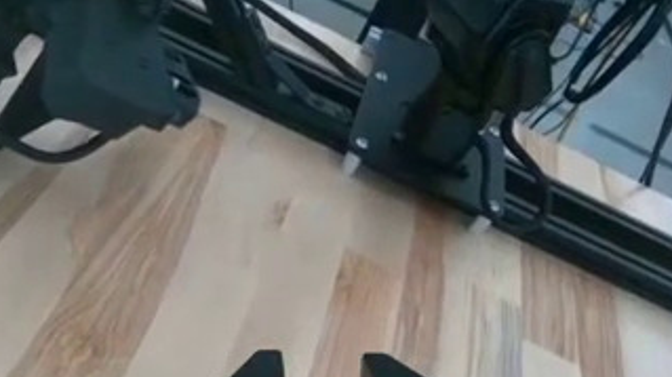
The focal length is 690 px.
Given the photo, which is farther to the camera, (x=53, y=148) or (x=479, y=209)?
(x=479, y=209)

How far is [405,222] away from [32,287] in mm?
265

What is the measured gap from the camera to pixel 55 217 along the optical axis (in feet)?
1.21

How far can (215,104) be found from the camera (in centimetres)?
51.1

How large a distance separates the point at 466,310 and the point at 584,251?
141 mm

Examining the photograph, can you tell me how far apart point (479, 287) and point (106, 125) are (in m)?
0.28

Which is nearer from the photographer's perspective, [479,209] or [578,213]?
[479,209]

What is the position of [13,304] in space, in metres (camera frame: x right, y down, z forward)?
(-0.157, 0.056, 0.316)

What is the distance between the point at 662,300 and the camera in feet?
1.82

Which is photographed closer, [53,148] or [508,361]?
[53,148]

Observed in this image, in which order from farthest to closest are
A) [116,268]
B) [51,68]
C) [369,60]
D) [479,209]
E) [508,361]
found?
1. [369,60]
2. [479,209]
3. [508,361]
4. [116,268]
5. [51,68]

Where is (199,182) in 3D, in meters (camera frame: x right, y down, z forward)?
(-0.089, -0.004, 0.440)

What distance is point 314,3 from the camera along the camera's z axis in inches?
112.48

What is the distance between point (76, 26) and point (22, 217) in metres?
0.12

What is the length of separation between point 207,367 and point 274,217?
13.0cm

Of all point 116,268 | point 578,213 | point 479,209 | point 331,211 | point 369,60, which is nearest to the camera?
point 116,268

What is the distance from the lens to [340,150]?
52.7 centimetres

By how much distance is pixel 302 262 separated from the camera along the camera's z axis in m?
0.42

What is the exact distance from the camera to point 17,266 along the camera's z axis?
33.3 centimetres

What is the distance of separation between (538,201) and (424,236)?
4.83 inches

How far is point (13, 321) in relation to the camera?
310 millimetres

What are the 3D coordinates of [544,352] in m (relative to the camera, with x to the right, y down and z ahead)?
(0.136, 0.109, 0.459)

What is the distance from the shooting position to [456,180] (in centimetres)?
52.8
